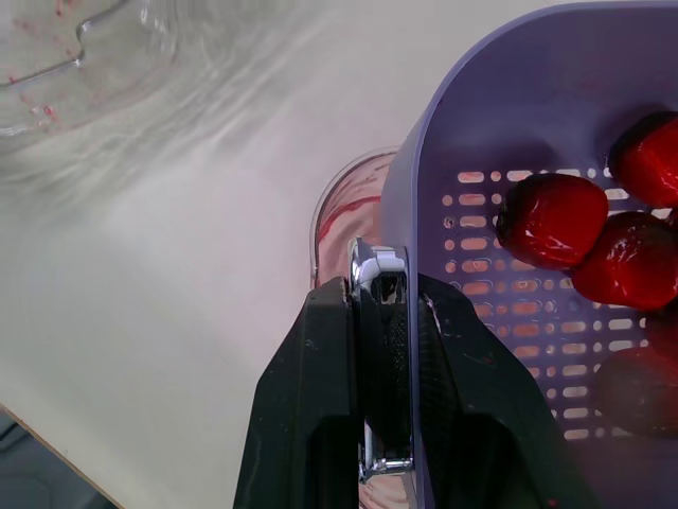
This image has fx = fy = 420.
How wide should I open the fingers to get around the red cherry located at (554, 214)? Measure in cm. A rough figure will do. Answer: 3 centimeters or so.
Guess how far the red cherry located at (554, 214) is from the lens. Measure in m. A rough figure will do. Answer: About 0.12 meters.
